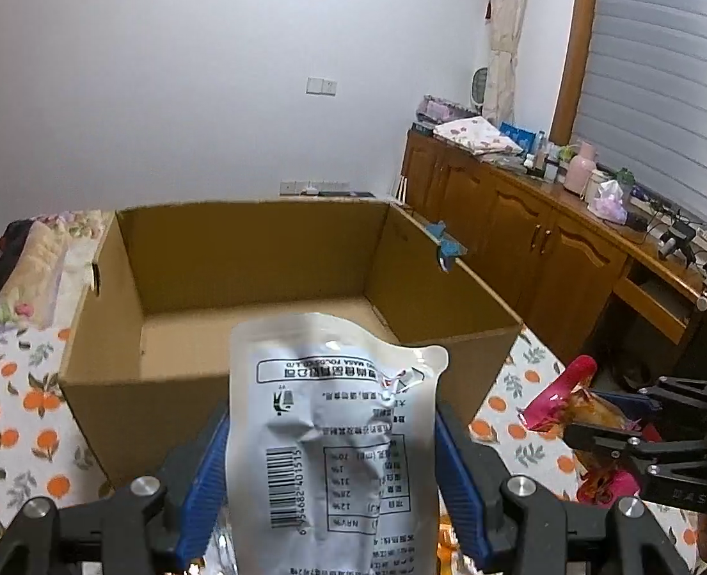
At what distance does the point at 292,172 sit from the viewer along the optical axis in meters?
2.164

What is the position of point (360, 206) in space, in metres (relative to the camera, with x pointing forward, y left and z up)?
(0.436, -0.008, 0.091)

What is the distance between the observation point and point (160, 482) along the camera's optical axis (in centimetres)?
7.2

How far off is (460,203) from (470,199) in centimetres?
8.3

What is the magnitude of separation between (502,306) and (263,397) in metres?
0.239

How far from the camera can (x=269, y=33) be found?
1.671 meters

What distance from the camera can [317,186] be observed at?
89.15 inches

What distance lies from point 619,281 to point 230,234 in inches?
51.48

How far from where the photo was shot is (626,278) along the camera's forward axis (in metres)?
1.129

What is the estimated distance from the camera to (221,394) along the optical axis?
0.193 metres

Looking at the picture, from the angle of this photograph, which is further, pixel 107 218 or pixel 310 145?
pixel 310 145

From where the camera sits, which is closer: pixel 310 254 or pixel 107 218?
pixel 310 254

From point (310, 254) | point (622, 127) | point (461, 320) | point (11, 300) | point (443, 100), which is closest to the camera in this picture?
point (461, 320)

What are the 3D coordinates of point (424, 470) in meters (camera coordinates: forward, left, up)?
(0.105, -0.021, -0.053)

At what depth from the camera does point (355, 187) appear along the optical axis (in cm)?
238.1

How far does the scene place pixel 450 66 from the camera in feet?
6.985

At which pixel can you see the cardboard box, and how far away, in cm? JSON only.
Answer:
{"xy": [196, 346], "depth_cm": 37.0}

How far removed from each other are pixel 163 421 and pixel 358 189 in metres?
2.307
